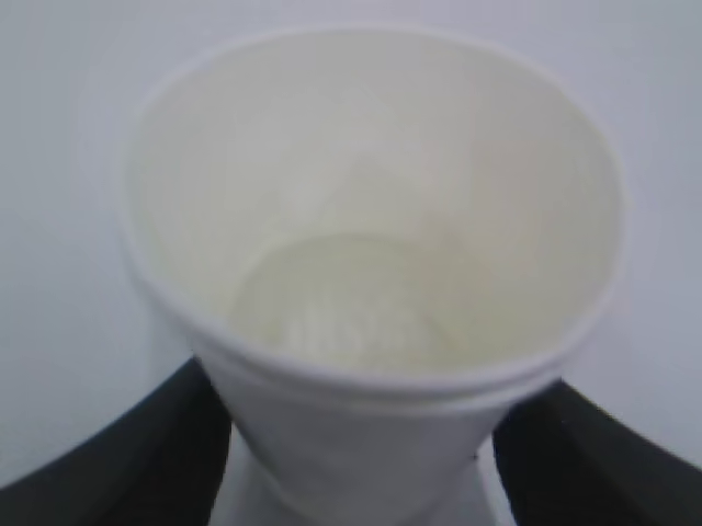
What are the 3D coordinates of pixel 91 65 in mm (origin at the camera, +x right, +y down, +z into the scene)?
(-120, -83, 251)

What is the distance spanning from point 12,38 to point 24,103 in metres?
0.057

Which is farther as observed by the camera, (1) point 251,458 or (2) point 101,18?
(2) point 101,18

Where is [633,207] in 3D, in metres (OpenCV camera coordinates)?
(0.108, -0.014, 0.208)

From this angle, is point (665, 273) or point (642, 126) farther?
point (642, 126)

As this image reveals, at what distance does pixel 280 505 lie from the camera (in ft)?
0.444

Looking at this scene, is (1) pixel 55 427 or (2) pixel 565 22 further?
(2) pixel 565 22

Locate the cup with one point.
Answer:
(372, 274)

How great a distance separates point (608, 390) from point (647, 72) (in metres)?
0.182

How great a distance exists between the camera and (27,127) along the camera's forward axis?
22.1 centimetres

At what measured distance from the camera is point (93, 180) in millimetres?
203

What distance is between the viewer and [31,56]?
25.3cm

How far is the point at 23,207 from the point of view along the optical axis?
0.193m

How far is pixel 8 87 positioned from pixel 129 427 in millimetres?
213

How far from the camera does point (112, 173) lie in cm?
20.6

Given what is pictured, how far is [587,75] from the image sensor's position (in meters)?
0.266

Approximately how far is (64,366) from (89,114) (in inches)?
4.67

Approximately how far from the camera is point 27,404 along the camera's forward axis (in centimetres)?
14.8
